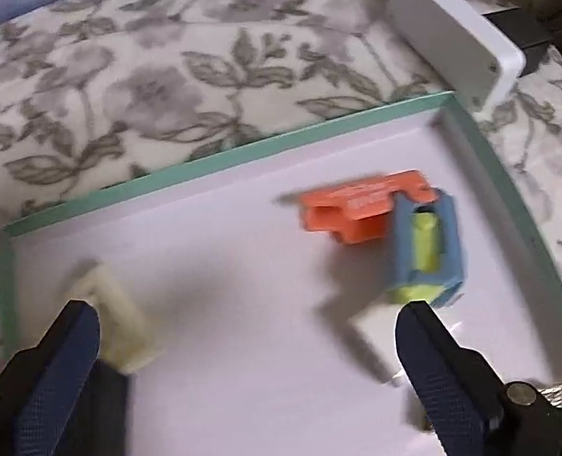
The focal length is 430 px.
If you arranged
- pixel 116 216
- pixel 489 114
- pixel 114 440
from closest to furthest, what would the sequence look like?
1. pixel 114 440
2. pixel 116 216
3. pixel 489 114

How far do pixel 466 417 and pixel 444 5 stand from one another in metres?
0.272

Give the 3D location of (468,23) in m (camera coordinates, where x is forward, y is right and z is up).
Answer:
(0.248, 0.130, 0.134)

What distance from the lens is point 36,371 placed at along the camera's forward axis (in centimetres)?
7.7

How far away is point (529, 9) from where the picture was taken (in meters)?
0.373

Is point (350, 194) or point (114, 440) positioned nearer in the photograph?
point (114, 440)

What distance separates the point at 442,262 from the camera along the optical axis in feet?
0.628

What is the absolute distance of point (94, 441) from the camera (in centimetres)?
16.1

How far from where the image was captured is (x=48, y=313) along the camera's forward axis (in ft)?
0.743

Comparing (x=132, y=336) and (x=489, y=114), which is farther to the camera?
(x=489, y=114)

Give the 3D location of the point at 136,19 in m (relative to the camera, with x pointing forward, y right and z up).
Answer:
(0.321, -0.121, 0.177)

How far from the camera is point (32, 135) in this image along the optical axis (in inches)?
10.97

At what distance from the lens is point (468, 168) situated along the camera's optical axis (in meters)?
0.254

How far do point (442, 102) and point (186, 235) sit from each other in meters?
0.178

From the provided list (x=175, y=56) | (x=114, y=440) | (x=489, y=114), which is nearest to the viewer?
(x=114, y=440)

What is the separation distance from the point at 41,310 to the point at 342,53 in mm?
270

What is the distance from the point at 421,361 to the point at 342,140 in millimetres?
181

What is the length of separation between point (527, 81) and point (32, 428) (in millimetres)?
366

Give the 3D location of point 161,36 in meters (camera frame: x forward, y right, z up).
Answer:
(0.309, -0.093, 0.152)

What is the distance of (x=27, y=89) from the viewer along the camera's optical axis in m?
0.297

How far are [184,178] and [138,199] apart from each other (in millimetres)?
30

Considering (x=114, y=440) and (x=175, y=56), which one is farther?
(x=175, y=56)

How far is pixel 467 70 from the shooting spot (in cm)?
26.3
